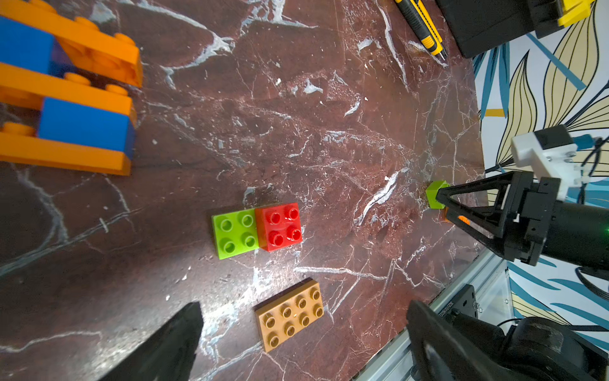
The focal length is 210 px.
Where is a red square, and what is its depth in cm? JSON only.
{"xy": [279, 226], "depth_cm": 16.9}
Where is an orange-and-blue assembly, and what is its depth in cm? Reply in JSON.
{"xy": [66, 98], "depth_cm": 10.5}
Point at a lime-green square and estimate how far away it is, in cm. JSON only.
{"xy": [234, 234], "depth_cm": 16.7}
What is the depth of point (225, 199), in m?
0.17
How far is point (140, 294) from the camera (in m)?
0.14
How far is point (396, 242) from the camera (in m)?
0.30
